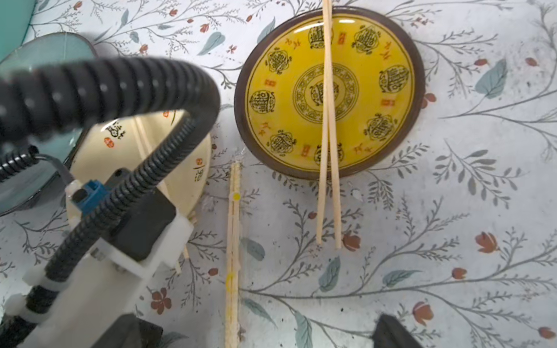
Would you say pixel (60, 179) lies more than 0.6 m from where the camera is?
nope
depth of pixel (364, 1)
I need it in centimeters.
I'd estimate 31.2 cm.
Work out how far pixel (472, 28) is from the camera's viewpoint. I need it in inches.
It's about 10.8 in away.
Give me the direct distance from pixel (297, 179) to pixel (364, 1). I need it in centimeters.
I'd say 18.2 cm.
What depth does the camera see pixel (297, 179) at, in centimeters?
Depth: 24.7 cm.
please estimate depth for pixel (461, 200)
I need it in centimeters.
Close to 23.5 cm.
